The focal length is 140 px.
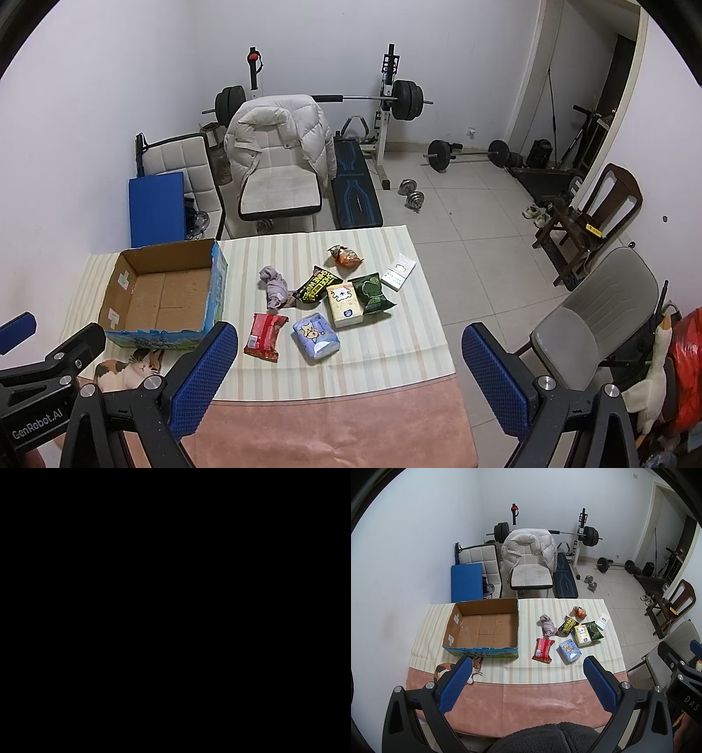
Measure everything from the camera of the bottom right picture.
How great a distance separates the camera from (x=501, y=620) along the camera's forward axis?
2.209 ft

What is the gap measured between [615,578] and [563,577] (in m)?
1.165

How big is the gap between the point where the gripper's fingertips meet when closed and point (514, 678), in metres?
0.448

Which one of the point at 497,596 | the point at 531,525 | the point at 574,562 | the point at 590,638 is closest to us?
the point at 590,638

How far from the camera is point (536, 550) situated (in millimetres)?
1342

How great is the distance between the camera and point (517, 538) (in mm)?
1221

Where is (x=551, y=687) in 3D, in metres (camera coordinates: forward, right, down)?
(0.491, 0.094, 0.290)

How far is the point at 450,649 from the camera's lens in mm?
505

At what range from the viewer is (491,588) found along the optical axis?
1.239 m

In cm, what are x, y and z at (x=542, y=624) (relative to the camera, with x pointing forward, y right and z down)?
(67.0, 7.0, 3.6)

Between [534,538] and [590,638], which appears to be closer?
[590,638]

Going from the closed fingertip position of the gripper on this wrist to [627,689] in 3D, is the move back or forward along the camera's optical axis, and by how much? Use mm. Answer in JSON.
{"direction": "back", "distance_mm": 68}

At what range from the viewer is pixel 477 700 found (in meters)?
0.450

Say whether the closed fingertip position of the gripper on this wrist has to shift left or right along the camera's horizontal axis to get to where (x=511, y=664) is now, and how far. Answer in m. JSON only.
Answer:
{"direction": "left", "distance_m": 0.070}

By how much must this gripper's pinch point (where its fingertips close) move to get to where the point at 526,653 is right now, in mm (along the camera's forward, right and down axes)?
(451, -5, 127)

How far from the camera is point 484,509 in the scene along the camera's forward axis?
149.1 cm

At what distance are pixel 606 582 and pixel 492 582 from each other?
1843 millimetres

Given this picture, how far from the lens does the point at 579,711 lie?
41.7 cm

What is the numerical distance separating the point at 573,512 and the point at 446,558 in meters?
1.911

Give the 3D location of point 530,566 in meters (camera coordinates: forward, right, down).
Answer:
(1.449, 0.027, -0.565)

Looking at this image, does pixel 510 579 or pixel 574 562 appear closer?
pixel 510 579

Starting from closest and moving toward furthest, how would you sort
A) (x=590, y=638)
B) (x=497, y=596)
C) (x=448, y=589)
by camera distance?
(x=590, y=638) < (x=448, y=589) < (x=497, y=596)

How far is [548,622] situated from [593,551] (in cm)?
226.6

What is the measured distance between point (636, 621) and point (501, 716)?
6.632 feet

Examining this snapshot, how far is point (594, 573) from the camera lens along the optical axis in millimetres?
2082

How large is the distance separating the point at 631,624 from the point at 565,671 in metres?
1.599

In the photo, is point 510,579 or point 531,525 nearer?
point 510,579
